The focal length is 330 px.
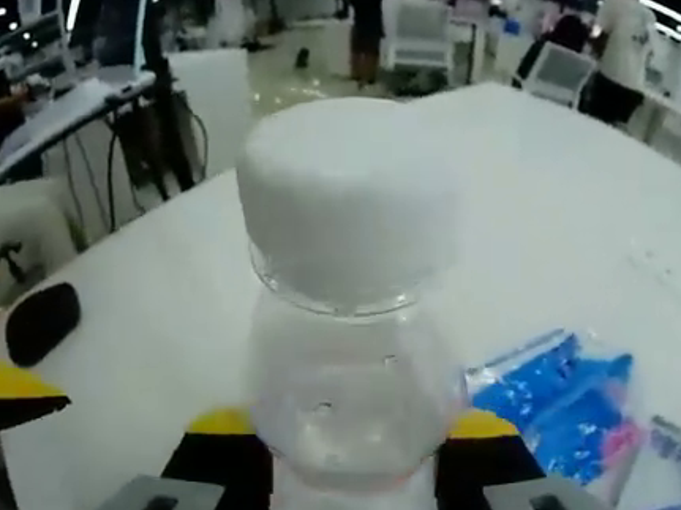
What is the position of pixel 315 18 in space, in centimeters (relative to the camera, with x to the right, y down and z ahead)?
(-38.7, -337.6, 391.2)

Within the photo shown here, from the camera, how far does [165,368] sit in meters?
0.201

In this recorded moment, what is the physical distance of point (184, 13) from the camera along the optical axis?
132.88 inches

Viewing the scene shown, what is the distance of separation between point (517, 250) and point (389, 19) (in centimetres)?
267.4

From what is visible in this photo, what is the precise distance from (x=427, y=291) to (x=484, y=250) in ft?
0.249

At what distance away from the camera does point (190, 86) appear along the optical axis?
143.9 cm

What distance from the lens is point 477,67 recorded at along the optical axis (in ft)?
9.864

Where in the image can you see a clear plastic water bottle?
[346,360]

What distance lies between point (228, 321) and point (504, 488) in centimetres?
21.2

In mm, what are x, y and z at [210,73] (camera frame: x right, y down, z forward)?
(-678, -943, 1469)

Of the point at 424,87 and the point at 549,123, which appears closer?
the point at 549,123

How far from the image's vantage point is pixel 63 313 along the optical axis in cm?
21.6

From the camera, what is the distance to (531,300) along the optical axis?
232 mm

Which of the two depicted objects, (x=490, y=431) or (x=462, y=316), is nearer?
(x=490, y=431)

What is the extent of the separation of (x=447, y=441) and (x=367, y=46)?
12.118 feet

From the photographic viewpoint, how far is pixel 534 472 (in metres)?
0.058

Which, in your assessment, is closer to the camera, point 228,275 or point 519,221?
point 228,275

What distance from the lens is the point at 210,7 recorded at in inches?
137.82
